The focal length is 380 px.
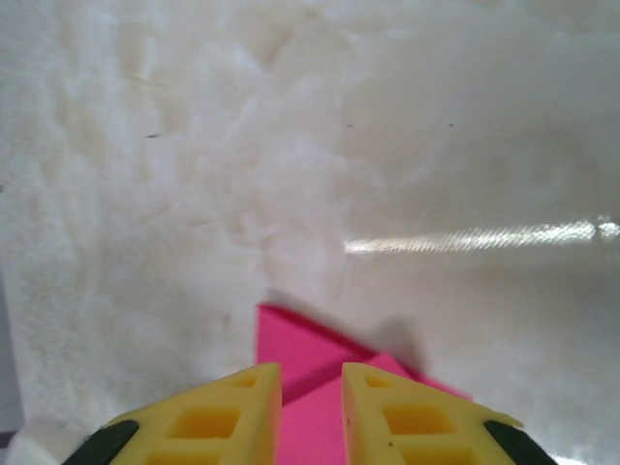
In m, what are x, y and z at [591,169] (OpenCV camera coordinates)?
(0.072, -0.017, 0.097)

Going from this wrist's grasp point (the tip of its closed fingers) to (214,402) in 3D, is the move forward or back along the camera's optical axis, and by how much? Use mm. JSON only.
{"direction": "back", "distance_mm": 23}

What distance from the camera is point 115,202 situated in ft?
0.901

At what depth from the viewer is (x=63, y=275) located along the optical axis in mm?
368

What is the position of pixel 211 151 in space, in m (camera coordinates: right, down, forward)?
(-0.051, -0.044, 0.196)

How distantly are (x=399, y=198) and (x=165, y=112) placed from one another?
0.157 m

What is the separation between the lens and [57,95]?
0.327 meters

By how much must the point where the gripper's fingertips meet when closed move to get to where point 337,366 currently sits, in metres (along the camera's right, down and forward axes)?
(0.010, 0.017, 0.059)

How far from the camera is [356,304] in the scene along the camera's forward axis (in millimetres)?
148

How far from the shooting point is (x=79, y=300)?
0.346m

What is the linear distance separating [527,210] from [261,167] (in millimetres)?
110

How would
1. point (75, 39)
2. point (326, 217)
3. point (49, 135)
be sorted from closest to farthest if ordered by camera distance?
1. point (326, 217)
2. point (75, 39)
3. point (49, 135)

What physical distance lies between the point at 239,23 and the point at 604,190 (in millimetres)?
158

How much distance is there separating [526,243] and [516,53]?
5.3 cm

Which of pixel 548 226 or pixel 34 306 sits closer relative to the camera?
pixel 548 226

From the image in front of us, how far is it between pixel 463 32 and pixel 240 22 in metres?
0.105

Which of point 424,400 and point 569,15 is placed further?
point 569,15

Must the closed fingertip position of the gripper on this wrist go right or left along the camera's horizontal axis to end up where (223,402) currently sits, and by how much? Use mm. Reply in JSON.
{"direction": "left", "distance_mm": 17}

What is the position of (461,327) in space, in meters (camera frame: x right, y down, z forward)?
(0.049, 0.030, 0.123)

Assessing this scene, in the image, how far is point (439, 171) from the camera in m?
0.122

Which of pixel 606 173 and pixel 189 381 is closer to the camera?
pixel 606 173

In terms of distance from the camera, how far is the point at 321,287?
159 millimetres

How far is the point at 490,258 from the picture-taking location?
4.52 inches

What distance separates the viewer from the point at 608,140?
3.71 inches

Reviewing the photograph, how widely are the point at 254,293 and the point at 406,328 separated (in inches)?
3.14

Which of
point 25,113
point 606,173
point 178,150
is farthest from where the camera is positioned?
point 25,113

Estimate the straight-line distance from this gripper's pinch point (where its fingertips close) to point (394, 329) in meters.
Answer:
0.054
